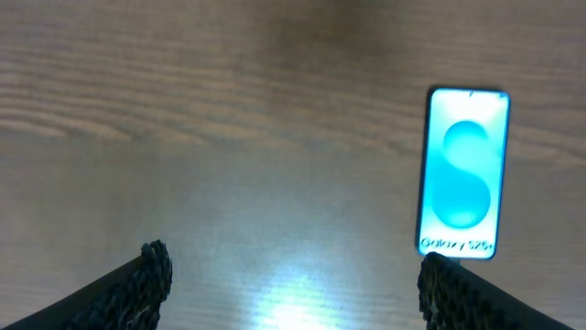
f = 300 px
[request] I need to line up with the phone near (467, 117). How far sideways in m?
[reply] Probably 0.159 m to the right.
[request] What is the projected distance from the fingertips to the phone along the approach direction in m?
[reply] 0.194 m along the approach axis.
